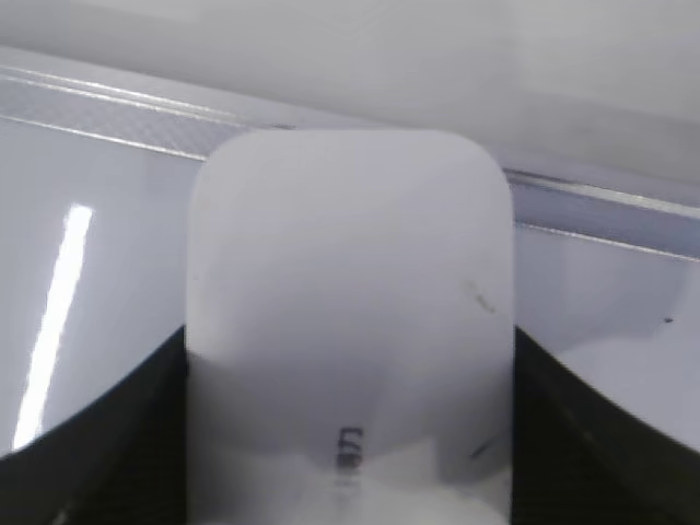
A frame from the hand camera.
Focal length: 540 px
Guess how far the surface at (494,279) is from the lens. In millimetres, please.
98 millimetres.
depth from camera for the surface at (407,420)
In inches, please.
3.8 inches.
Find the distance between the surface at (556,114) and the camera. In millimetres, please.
124 millimetres.
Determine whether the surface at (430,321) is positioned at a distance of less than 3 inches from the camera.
No.
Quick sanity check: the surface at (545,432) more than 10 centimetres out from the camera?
No.
